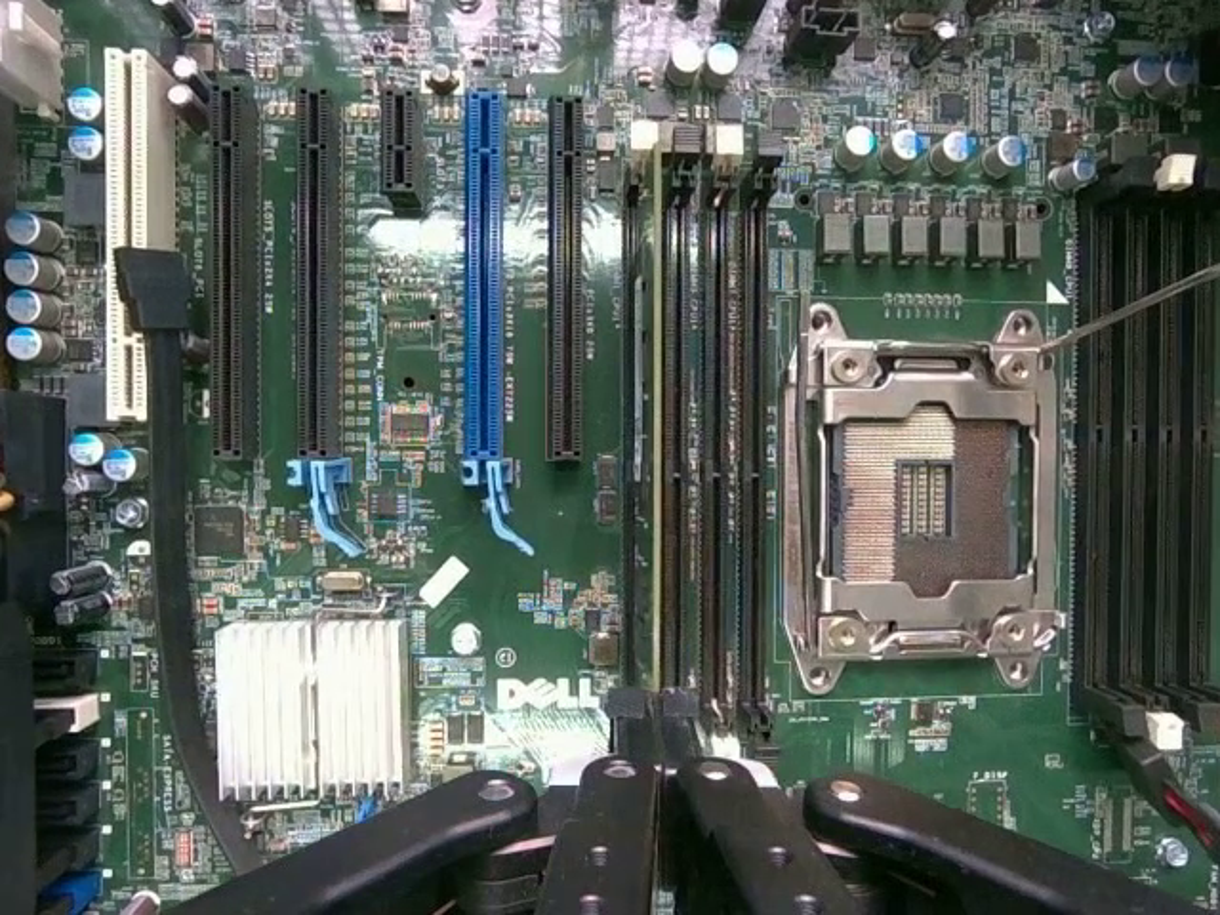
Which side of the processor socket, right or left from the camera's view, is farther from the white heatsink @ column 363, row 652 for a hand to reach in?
right
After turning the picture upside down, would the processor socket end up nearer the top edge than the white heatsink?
no
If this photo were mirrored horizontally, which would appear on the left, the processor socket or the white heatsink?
the processor socket
